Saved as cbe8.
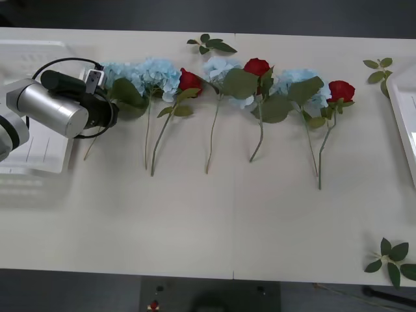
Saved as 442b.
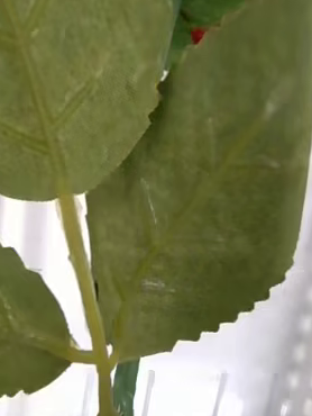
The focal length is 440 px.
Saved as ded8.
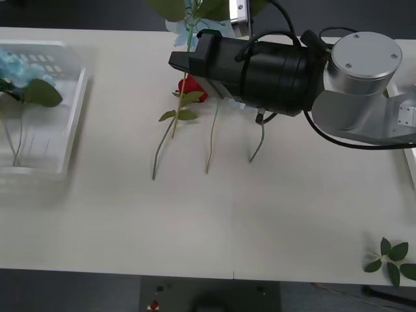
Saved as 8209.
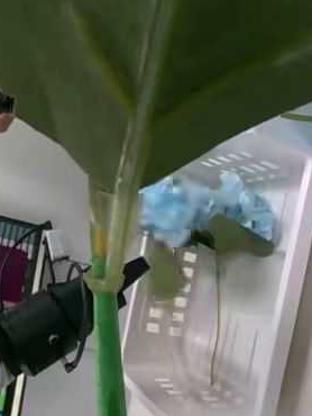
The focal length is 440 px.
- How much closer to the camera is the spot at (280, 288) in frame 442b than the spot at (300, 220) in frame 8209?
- 15 centimetres
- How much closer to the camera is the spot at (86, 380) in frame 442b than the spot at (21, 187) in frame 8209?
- 180 centimetres
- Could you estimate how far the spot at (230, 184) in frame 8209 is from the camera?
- 62 centimetres
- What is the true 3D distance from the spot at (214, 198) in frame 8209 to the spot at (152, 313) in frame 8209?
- 22 centimetres
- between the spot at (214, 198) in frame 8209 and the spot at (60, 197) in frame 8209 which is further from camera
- The spot at (60, 197) in frame 8209
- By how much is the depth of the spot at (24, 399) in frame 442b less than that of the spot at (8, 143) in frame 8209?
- 182 centimetres
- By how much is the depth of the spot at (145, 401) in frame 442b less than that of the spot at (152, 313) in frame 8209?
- 38 centimetres
